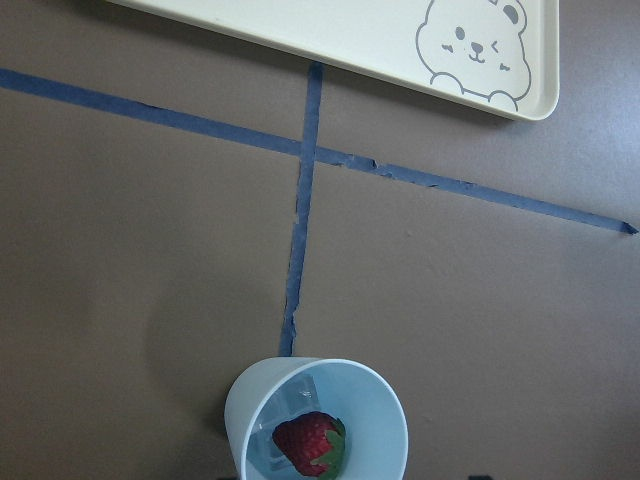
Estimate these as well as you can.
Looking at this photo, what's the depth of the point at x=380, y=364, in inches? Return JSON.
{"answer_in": 11.9}
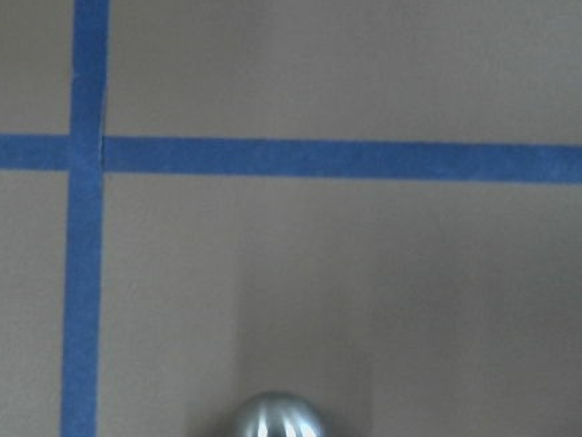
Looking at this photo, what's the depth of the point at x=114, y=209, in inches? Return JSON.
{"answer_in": 6.5}
